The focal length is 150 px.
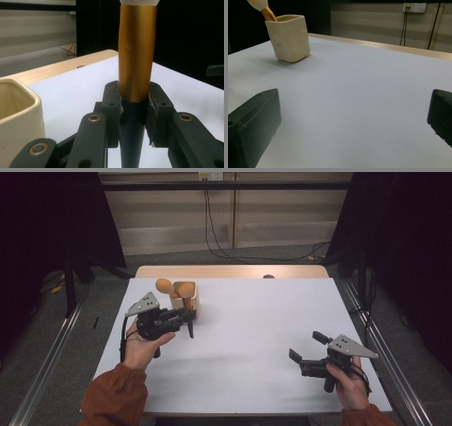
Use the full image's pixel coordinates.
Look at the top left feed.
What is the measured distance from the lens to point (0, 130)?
0.476 feet

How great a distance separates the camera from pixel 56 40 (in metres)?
1.65

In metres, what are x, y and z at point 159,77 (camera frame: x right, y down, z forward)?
(0.163, -0.023, 0.523)

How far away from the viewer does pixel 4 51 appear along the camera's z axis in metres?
1.30

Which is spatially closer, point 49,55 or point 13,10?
point 13,10

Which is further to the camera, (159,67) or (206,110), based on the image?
(159,67)

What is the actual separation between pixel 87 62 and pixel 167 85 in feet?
0.97

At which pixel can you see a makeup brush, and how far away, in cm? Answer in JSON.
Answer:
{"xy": [136, 52], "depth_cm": 7.2}

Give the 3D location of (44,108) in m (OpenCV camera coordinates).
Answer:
(-0.139, 0.050, 0.318)

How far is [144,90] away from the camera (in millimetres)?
83

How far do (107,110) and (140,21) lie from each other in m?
0.04

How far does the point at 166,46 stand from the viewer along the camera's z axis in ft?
3.39

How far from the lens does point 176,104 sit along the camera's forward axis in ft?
1.32

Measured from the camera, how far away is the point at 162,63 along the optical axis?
1.09 meters

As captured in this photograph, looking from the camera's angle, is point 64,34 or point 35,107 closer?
point 35,107

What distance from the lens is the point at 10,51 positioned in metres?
1.33

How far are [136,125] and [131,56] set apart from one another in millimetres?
41
